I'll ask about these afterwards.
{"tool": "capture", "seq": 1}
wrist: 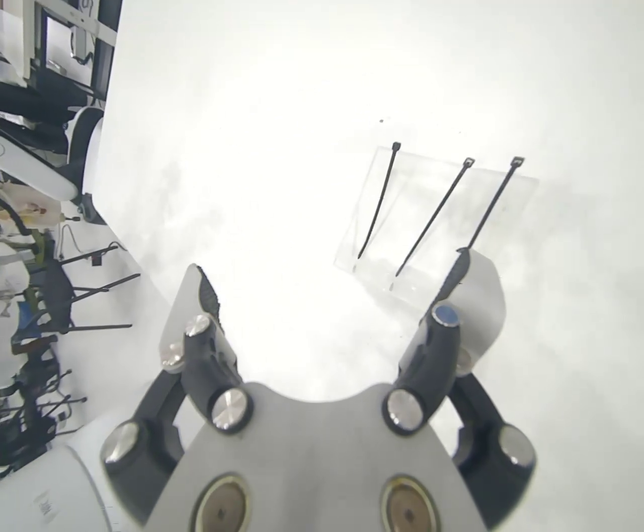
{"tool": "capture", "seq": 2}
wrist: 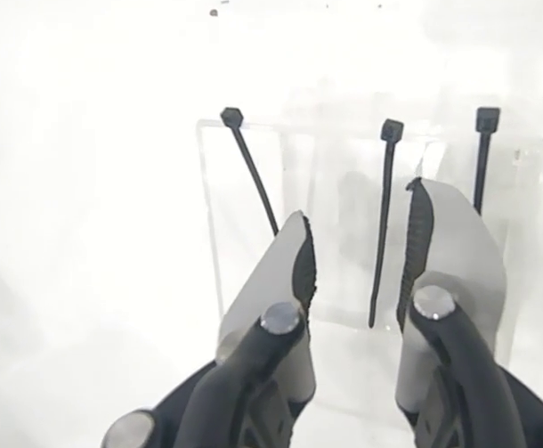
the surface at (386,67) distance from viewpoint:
12.3 cm
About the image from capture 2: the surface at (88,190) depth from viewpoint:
21.6 cm
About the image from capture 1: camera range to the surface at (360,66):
19.5 cm
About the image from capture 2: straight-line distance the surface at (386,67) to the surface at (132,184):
12.8 cm
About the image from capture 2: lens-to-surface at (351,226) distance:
15.0 cm
